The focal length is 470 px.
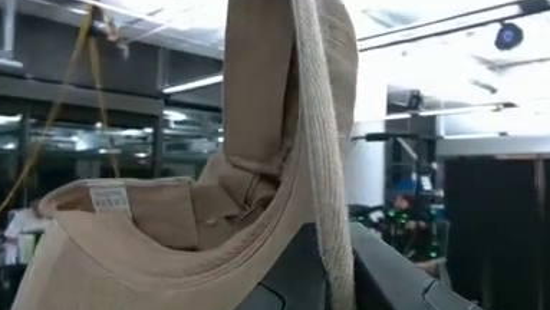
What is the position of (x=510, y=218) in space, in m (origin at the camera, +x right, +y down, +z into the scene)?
(2.200, 0.596, 4.225)

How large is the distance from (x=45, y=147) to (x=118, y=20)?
52.36 inches

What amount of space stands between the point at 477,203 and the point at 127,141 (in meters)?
3.484

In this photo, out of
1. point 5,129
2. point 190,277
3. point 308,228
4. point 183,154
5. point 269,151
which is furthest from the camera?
point 183,154

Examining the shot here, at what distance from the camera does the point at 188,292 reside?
0.156 meters

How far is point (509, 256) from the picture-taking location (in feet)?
13.610

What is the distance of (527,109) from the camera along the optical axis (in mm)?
4767

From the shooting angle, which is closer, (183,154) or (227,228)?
(227,228)

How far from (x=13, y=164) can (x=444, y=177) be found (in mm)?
4115

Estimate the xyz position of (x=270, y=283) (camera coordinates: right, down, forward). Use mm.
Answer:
(-1, 20, 72)

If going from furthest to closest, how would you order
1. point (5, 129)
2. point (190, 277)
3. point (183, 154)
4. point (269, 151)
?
point (183, 154)
point (5, 129)
point (269, 151)
point (190, 277)

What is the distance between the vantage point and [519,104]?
15.871 feet

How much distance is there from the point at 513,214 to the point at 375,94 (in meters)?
1.797

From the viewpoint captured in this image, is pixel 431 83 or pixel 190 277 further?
pixel 431 83

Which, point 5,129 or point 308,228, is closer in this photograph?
point 308,228

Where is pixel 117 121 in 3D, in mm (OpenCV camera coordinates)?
(-1527, -324, 4619)

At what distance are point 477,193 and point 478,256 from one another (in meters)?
0.619

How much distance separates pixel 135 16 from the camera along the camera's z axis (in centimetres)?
440.0

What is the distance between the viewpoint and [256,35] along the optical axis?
181 millimetres

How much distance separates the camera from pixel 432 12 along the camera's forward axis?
4093 mm

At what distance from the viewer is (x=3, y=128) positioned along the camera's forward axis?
417.2 cm

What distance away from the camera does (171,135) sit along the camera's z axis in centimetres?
480.5

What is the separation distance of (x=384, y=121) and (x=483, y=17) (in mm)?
1427
